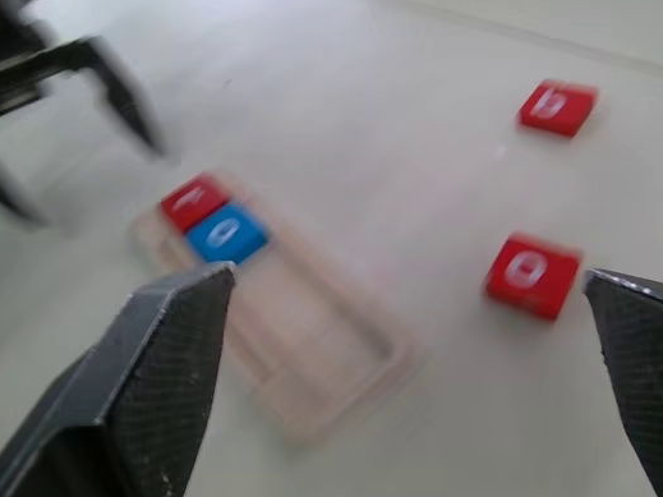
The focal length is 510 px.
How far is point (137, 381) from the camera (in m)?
0.062
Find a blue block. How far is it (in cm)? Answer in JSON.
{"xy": [230, 234], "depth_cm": 25.4}
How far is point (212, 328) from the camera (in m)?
0.090
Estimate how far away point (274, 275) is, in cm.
23.9
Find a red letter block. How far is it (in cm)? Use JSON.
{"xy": [532, 276], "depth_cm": 19.9}
